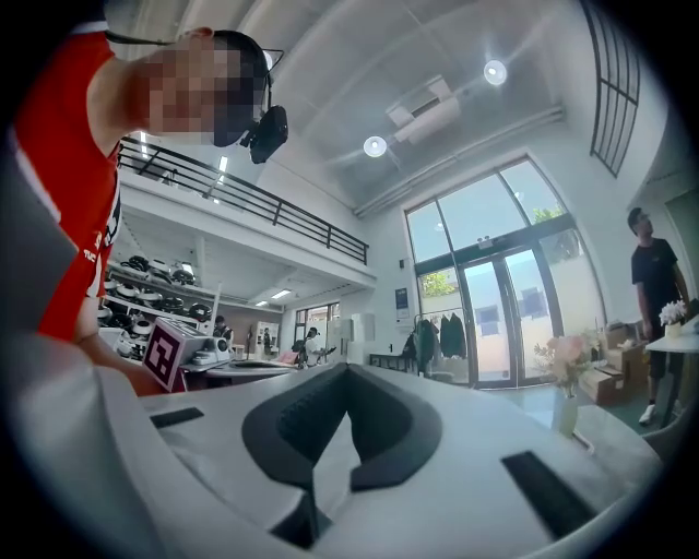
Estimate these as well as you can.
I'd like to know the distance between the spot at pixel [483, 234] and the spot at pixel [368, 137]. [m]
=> Estimated: 3.64 meters.
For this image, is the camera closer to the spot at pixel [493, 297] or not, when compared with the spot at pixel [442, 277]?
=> Yes.
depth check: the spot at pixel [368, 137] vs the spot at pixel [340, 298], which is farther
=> the spot at pixel [340, 298]
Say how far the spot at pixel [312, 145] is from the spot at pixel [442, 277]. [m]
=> I get 4.74 meters.
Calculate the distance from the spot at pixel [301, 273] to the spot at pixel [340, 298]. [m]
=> Roughly 1.64 meters.
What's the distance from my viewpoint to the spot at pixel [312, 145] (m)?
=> Looks like 3.67 meters.
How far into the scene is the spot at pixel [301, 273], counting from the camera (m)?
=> That's 3.99 meters.
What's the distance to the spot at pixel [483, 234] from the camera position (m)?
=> Around 3.00 meters.
